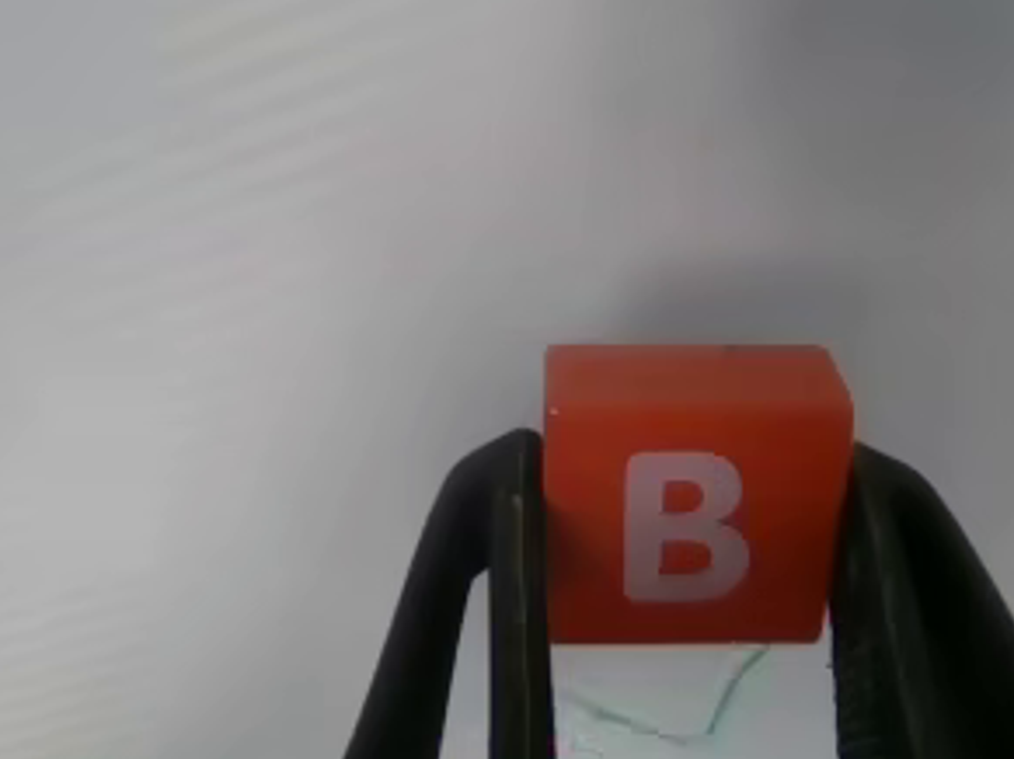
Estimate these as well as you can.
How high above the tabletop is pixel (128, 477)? 0 cm
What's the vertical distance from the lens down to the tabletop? 16 cm
